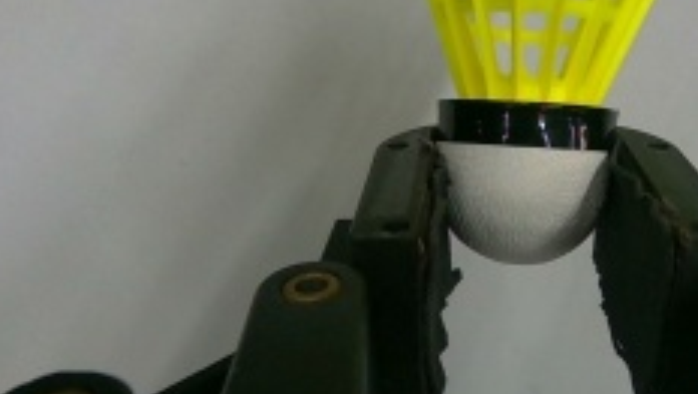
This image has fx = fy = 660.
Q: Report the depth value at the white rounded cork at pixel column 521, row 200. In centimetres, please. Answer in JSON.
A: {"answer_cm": 9.2}
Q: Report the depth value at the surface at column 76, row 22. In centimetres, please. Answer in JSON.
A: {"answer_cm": 18.9}
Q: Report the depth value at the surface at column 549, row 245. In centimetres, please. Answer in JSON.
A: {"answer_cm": 9.5}
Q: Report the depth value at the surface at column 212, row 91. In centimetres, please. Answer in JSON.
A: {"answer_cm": 18.1}
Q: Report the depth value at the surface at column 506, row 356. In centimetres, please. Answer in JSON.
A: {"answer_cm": 15.7}
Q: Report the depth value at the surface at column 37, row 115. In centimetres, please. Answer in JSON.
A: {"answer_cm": 18.4}
